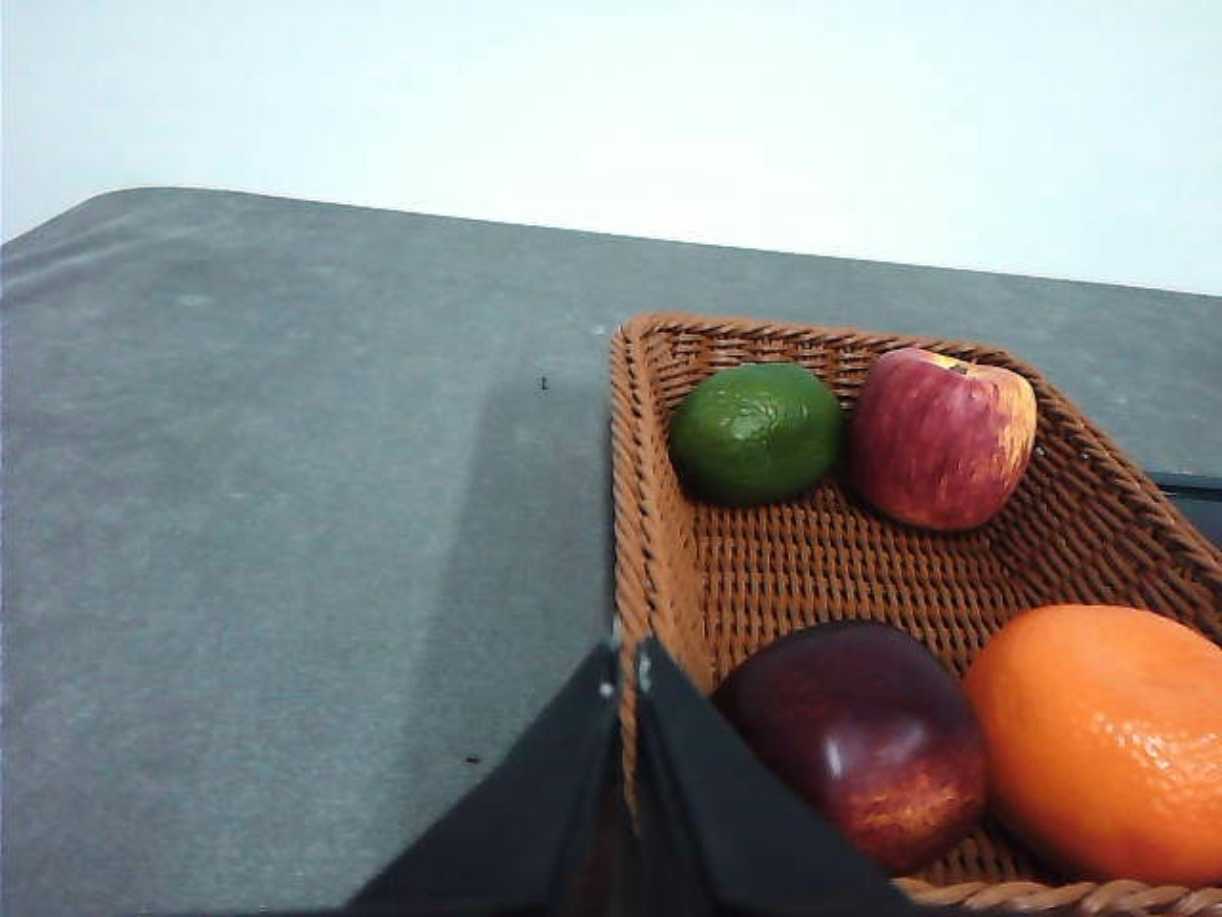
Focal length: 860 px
If I'm looking through this camera, how far away is the brown woven wicker basket?
Options: 32.4 cm | 49.0 cm
-> 32.4 cm
Grasp planning: width of the green fruit?
Options: 11.8 cm | 19.7 cm | 7.1 cm
-> 7.1 cm
